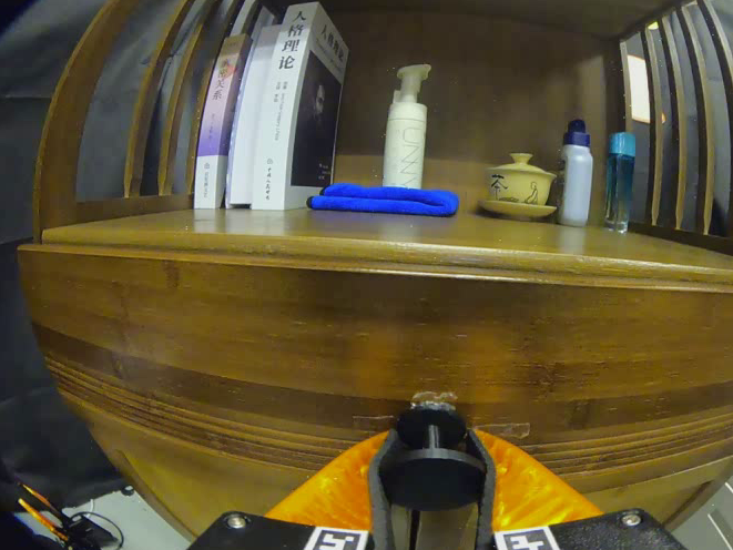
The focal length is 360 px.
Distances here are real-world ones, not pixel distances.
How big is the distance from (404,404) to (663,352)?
0.118m

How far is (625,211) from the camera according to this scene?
0.344m

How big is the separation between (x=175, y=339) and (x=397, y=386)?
0.344 feet

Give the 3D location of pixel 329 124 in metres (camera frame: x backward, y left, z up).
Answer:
(-0.418, 0.053, 0.214)

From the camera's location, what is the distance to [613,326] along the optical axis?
11.8cm

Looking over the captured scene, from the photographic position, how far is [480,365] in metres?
0.131

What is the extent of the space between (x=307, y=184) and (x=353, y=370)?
29.5cm

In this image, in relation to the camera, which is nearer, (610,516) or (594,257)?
(610,516)

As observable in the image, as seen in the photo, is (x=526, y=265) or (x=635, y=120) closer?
(x=526, y=265)

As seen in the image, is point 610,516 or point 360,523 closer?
point 610,516

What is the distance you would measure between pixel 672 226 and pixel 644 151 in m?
0.140

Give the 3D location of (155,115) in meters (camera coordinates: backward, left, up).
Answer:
(-0.275, 0.213, 0.174)

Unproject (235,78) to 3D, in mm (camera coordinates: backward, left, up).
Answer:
(-320, 153, 241)

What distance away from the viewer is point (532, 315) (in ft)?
0.406

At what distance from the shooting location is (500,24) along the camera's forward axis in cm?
38.3

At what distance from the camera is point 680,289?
0.110 m

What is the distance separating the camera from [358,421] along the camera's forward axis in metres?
0.144

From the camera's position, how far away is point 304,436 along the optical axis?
0.150 m

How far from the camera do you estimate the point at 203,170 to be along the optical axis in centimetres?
34.9

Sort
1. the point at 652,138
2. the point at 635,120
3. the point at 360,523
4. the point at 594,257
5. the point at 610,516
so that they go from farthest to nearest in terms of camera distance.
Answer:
the point at 635,120, the point at 652,138, the point at 594,257, the point at 360,523, the point at 610,516

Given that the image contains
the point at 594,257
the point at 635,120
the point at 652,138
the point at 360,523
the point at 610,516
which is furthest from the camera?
the point at 635,120

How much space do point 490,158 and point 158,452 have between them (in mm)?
503

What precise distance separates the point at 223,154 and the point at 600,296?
367mm
